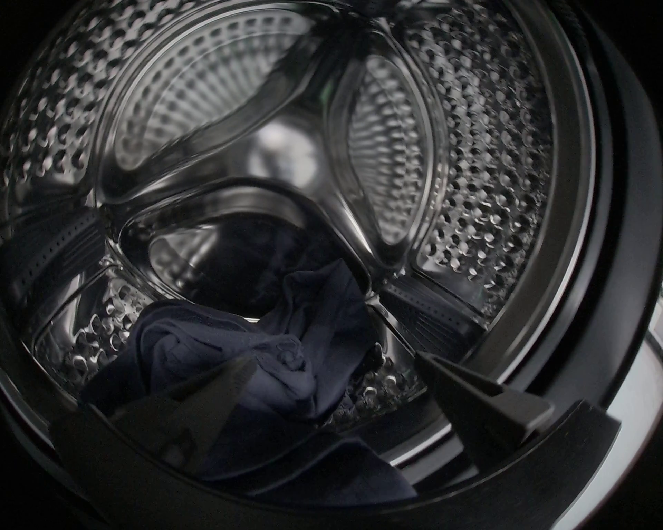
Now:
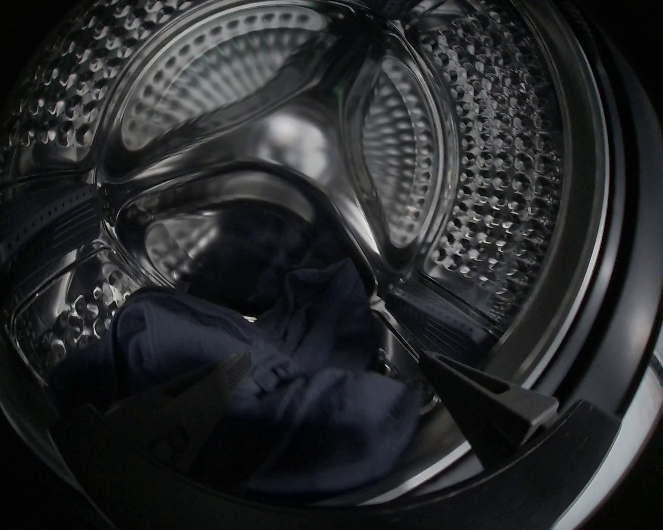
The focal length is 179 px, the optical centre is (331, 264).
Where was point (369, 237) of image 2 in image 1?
[359, 236]
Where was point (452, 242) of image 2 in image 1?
[442, 237]
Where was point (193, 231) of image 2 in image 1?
[194, 239]
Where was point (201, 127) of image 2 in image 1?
[195, 143]
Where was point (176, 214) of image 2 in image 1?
[177, 229]
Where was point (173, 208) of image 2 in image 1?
[173, 224]
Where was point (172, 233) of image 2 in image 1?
[174, 245]
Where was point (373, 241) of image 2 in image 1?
[364, 240]
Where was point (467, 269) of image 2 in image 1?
[457, 263]
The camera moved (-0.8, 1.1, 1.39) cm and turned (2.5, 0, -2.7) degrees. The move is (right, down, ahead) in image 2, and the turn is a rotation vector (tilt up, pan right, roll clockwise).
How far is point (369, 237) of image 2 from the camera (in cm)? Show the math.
In image 1: (359, 236)
Lens distortion: small
Corrected for the turn = (359, 236) rotated by (-2.5, 0, 2.7) degrees = (360, 245)
Parallax in x = 360 - 369 = -9 px, too small to triangulate
Depth by eye ≈ 23.4 cm
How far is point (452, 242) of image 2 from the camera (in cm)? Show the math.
In image 1: (442, 237)
Lens distortion: too large to triangulate
Depth by eye ≈ 25.0 cm
